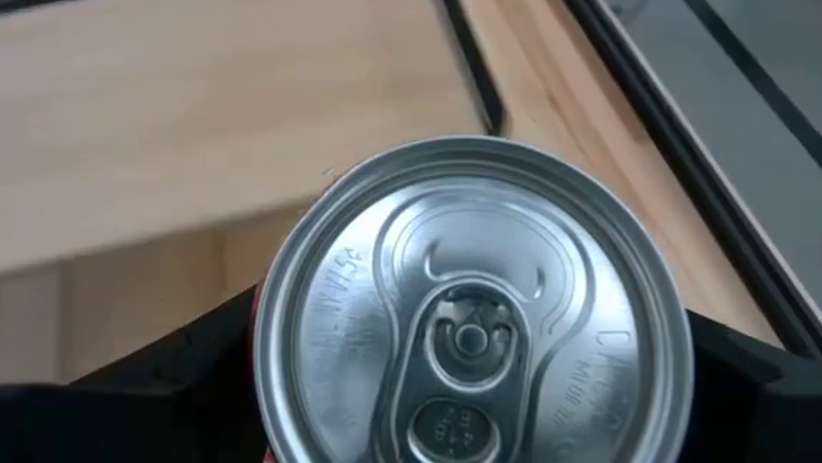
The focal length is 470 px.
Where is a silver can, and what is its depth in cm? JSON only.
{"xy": [475, 335], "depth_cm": 7.1}
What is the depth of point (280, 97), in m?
0.283
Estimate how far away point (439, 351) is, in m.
0.070
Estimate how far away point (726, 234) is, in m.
0.369
